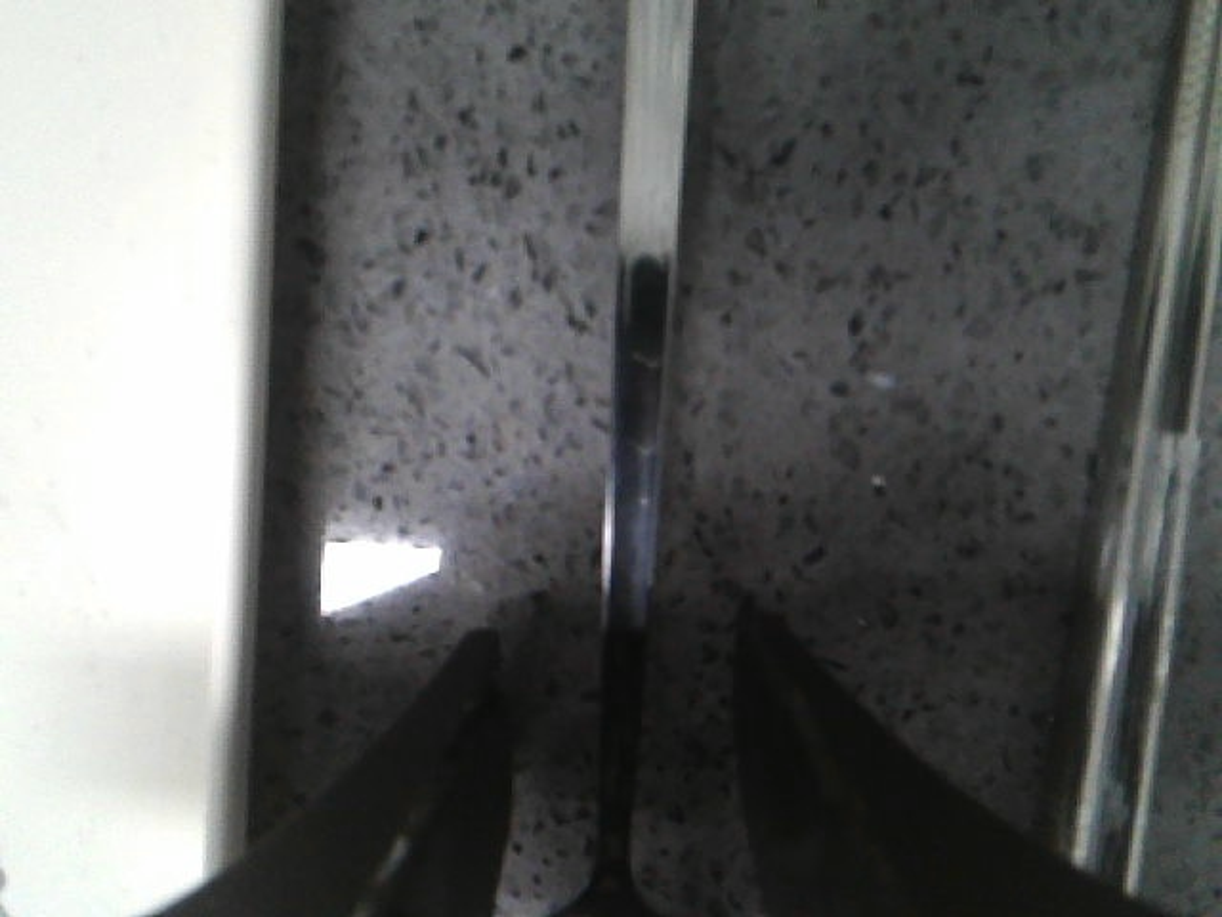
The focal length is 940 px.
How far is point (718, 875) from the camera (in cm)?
12.6
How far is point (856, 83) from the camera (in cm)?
11.8
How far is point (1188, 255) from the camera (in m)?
0.119
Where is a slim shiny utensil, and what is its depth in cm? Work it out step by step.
Position in the image: (1117, 660)
Edge pixels: (1102, 436), (1198, 449)
Apparent size = sqrt((1198 - 1102)^2 + (449 - 436)^2) = 97 px
True size: about 1.2 cm
Depth = focal length * true size / apparent size = 940 * 1.2 / 97 = 11.6 cm
